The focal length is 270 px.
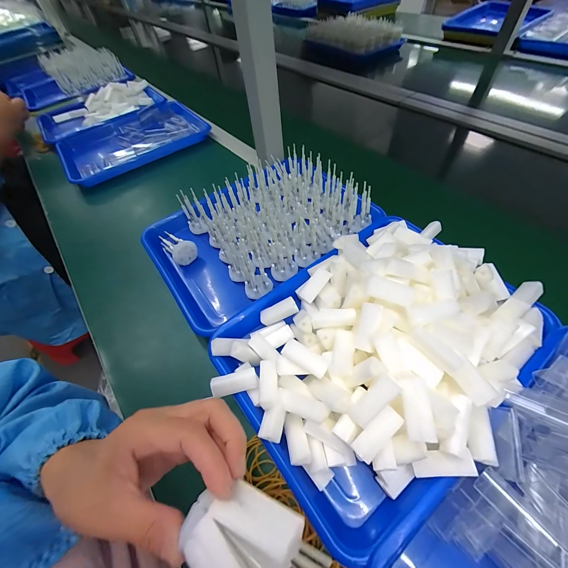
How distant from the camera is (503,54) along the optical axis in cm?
85.7

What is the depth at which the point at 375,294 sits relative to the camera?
251mm

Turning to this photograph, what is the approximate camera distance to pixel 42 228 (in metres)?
0.767

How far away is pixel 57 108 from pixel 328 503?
122.9 cm

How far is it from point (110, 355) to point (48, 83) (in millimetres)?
1190

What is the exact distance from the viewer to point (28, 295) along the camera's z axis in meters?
0.796

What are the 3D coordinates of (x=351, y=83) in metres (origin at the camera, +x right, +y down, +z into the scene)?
(0.247, -0.738, 0.977)

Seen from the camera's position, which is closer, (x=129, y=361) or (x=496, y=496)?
(x=496, y=496)

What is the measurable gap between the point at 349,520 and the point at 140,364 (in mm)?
318

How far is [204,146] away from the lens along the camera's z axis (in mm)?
654

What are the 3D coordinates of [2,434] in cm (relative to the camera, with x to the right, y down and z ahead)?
(-24.9, 13.3, 23.5)

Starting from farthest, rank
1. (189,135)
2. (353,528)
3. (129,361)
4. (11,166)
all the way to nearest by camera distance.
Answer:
(11,166), (189,135), (129,361), (353,528)

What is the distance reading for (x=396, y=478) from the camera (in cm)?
23.2

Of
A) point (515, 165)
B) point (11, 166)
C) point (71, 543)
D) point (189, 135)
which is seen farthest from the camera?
point (515, 165)

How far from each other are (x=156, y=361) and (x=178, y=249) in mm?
167

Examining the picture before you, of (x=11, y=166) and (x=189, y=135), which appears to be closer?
(x=189, y=135)

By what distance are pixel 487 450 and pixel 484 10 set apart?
1715mm

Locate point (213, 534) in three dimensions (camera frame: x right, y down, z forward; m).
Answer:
(-0.036, 0.128, 0.135)

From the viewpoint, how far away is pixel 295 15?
4.538 ft

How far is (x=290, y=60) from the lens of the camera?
939 millimetres

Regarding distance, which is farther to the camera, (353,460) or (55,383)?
(55,383)

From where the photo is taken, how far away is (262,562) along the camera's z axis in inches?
5.57

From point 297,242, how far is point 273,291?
101 mm
